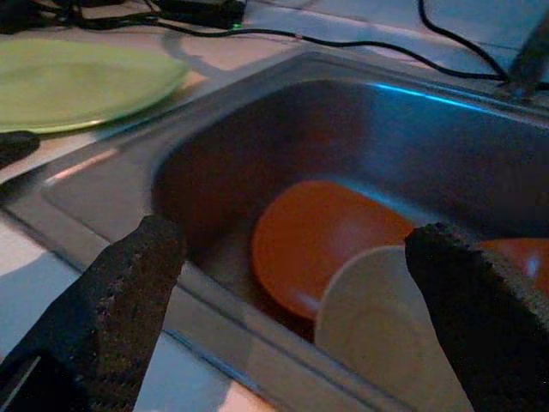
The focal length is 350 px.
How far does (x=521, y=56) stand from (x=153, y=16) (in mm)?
498

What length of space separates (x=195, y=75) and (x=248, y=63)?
0.256ft

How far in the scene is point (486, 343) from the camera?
2.84 inches

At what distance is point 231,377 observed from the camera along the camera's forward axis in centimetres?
13.0

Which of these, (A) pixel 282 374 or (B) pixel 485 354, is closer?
(B) pixel 485 354

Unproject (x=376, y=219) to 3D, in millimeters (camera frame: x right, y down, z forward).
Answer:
(133, 23, 429)

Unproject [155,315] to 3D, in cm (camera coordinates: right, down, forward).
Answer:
(-2.7, 2.7, 8.1)

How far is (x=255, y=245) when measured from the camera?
392 millimetres

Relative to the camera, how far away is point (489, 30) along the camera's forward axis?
40.1 cm

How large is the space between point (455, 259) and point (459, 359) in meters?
0.02

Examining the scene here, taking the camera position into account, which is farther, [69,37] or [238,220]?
[69,37]

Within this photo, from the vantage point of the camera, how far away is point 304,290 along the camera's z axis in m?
0.35

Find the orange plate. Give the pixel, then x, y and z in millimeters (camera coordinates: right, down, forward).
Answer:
(322,236), at (61, 42, 407)

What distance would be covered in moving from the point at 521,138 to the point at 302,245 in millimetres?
256

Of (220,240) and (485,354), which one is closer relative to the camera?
(485,354)

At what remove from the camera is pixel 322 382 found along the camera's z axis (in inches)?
5.10

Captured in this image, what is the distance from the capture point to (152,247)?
0.08 metres

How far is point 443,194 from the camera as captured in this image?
41.6 centimetres
